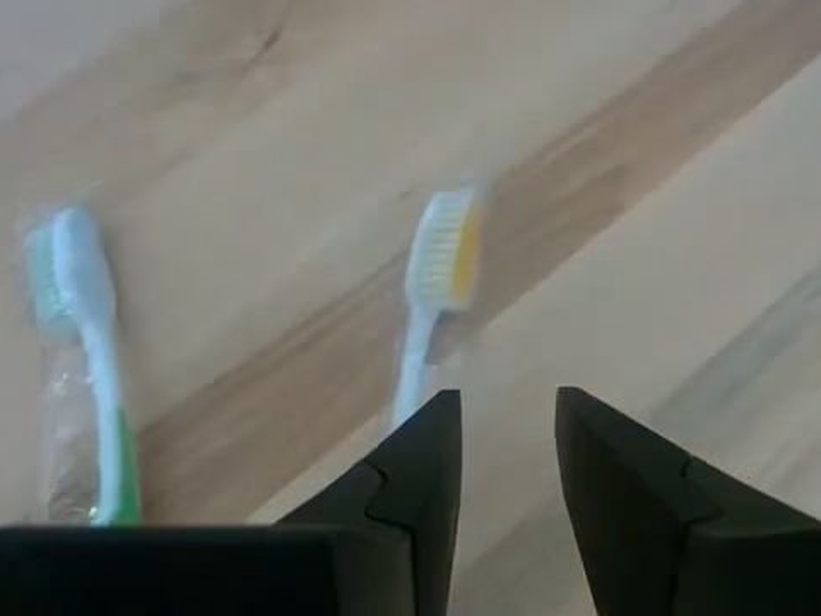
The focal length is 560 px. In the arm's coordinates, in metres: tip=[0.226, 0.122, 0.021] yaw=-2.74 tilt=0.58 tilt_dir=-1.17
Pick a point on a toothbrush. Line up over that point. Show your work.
Toothbrush: at (70, 281)
Spot straight below the gripper: (503, 417)
Gap right in the image ≈ -0.115 m
Gap up in the image ≈ 0.035 m
Image right, in the arm's axes = (cos(yaw), sin(yaw)) = (cos(-2.74), sin(-2.74)) = (-0.920, -0.391)
Image up, in the arm's axes = (-sin(yaw), cos(yaw)) = (0.391, -0.920)
Move = gap right × image right + gap up × image up = -0.115 × (-0.920, -0.391) + 0.035 × (0.391, -0.920) = (0.119, 0.013) m
New position = tip + move = (0.226, 0.122) + (0.119, 0.013) = (0.345, 0.135) m
Distance to move = √(0.119² + 0.013²) = 0.120 m
Lined up already (within 0.02 m)? 0.120 ≥ 0.02, so no
